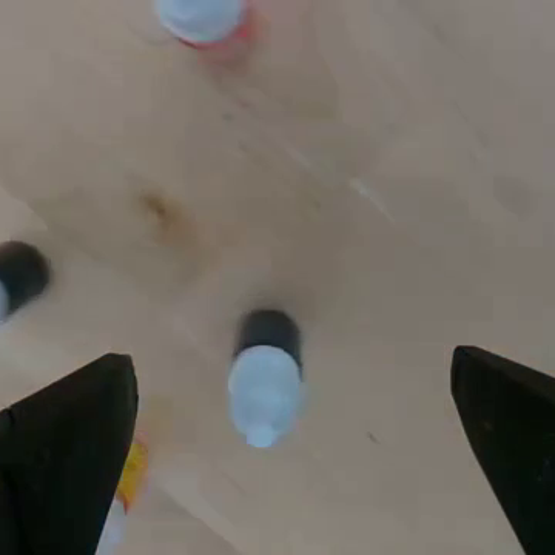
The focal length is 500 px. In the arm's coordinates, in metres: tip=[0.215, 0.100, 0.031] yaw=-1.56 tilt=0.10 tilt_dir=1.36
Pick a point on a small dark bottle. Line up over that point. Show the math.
Small dark bottle: at (267, 370)
Going straight down, the gripper lands at: (297, 299)
Gap right in the image ≈ -0.007 m
Gap up in the image ≈ -0.008 m
Image right, in the arm's axes = (cos(yaw), sin(yaw)) = (cos(-1.56), sin(-1.56)) = (0.011, -1.000)
Image up, in the arm's axes = (-sin(yaw), cos(yaw)) = (1.000, 0.011)
Move = gap right × image right + gap up × image up = -0.007 × (0.011, -1.000) + (-0.008) × (1.000, 0.011) = (-0.008, 0.007) m
New position = tip + move = (0.215, 0.100) + (-0.008, 0.007) = (0.207, 0.107) m
Distance to move = √((-0.008)² + 0.007²) = 0.011 m
Lined up before the move (within 0.02 m)? 0.011 < 0.02, so yes
